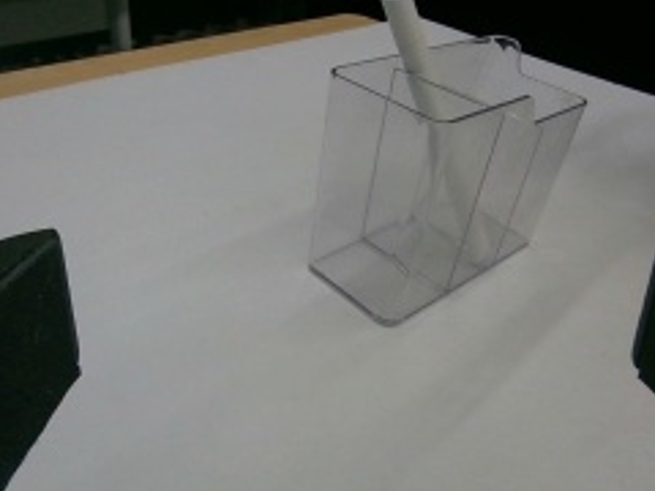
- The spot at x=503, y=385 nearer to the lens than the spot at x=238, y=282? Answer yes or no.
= Yes
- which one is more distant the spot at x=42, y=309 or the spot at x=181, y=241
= spot at x=181, y=241
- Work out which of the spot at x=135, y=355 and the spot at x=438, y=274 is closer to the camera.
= spot at x=135, y=355
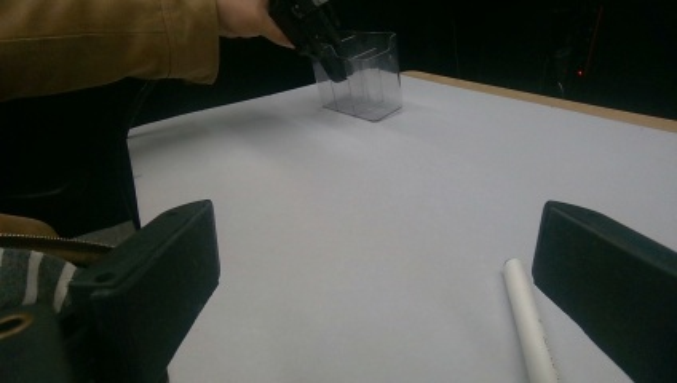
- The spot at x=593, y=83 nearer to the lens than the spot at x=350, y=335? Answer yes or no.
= No
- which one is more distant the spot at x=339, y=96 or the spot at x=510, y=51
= spot at x=510, y=51
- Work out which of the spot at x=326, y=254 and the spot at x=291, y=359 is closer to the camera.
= spot at x=291, y=359
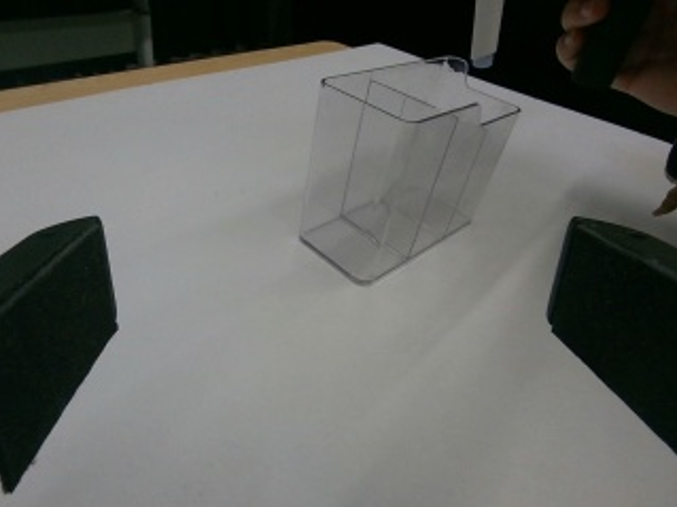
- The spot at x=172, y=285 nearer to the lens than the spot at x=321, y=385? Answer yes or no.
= No
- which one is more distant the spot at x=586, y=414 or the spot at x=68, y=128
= spot at x=68, y=128
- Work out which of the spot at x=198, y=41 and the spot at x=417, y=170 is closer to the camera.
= spot at x=417, y=170
